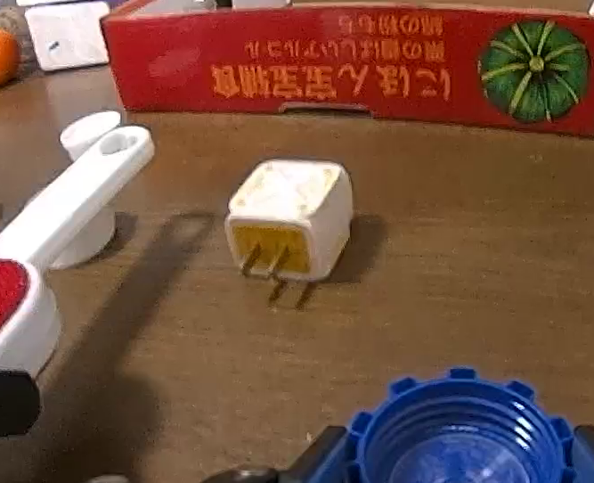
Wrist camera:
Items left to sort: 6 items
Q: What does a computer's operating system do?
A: It manages the computer's hardware and lets other programs run on it.
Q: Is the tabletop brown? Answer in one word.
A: Yes
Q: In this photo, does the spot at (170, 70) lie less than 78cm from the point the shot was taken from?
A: yep
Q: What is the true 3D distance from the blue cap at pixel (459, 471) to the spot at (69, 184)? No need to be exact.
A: approx. 21cm
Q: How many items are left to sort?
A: 6 items are left.
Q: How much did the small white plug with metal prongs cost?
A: I can't tell its price from the photo.
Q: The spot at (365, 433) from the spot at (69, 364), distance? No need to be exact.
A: approx. 17cm
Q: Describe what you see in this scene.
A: A small white block with metal prongs and a yellow face sits on a brown surface. A red box with upside-down writing and a green pumpkin picture is behind it, and white objects, one with a red part, are on the left. A round blue object with a ridged rim is at the bottom, near dark parts that look like the gripper.
